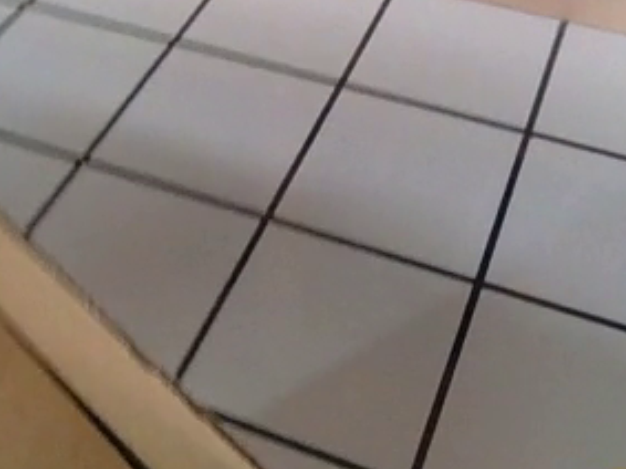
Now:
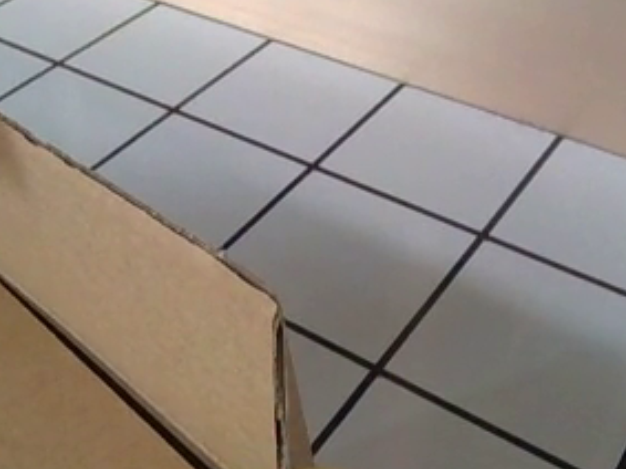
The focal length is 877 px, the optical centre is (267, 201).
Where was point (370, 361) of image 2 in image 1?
[260, 212]
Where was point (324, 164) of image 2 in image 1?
[184, 39]
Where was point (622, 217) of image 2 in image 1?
[459, 51]
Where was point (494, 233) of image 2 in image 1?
[351, 80]
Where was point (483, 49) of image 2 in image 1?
out of view
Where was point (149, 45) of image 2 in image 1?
out of view
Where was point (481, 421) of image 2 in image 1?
[363, 247]
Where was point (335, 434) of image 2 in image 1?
[239, 280]
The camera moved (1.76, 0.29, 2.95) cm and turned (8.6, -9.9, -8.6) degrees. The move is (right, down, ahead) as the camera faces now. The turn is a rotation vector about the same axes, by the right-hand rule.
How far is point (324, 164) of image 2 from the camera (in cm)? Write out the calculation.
Match in image 1: (184, 39)
Lens distortion: small
Without the rotation = (184, 39) rotated by (-8.6, 9.9, 8.6) degrees = (351, 173)
Shift in x = 351 - 324 = 27 px
Pixels from centre = 351 - 267 = 84 px
Depth = (focal length * move right - pixels from centre * move ahead) / shift = (877 * 1.76 - 84 * 2.95) / 27 = (1543.52 - 247.8) / 27 = 1295.72 / 27 = 48.0 cm
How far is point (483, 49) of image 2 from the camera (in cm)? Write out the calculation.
Match in image 1: out of view, so can't triangulate
Estimated depth ~ 48.6 cm
